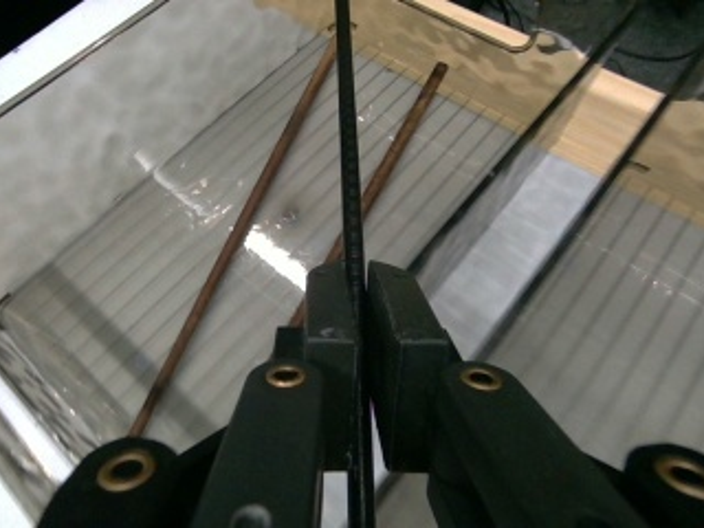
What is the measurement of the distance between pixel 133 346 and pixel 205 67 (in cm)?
13.9

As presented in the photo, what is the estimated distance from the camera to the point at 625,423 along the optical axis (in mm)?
191

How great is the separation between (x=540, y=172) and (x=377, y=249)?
9.1 cm

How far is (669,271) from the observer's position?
0.722ft

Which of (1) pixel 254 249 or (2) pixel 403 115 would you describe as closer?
(1) pixel 254 249

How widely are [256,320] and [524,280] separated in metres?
0.119

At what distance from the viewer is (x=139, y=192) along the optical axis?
23.5 cm

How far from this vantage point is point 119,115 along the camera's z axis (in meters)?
0.206

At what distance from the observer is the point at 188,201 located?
23.3 centimetres

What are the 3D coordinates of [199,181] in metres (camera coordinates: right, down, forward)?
(-0.078, -0.042, 0.238)

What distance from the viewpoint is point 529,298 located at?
21.3 centimetres

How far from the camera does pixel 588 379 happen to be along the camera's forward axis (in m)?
0.198

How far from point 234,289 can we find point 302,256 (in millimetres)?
35

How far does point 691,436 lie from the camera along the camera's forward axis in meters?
0.189

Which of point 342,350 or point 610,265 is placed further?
point 610,265

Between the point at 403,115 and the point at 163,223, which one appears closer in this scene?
the point at 163,223

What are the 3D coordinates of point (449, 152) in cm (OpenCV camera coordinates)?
(4.9, -5.6, 24.8)

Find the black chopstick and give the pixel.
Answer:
(346, 133)
